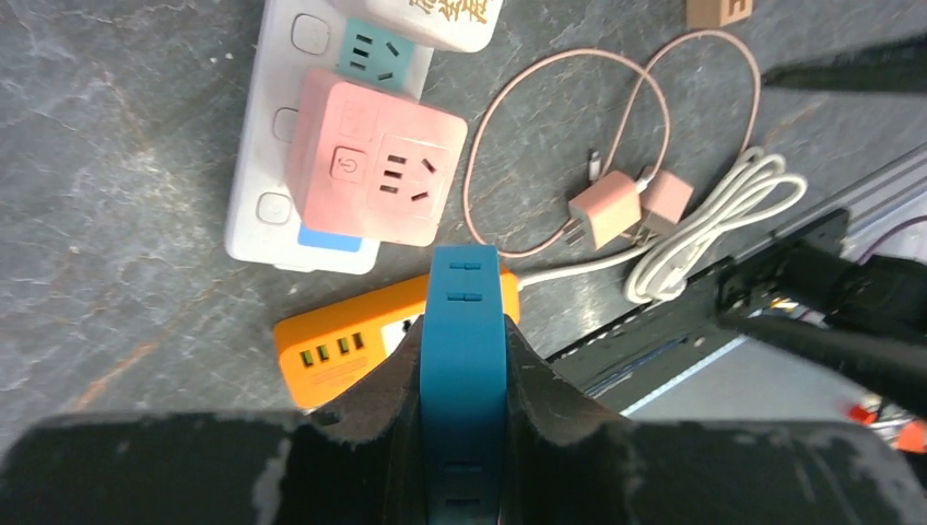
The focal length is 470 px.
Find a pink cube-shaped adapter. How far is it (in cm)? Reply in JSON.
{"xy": [377, 144], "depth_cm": 18.5}
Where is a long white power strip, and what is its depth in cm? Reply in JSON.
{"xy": [301, 44], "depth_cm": 21.1}
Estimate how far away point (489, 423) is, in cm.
6.8
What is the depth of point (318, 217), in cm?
18.7
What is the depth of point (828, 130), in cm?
46.4
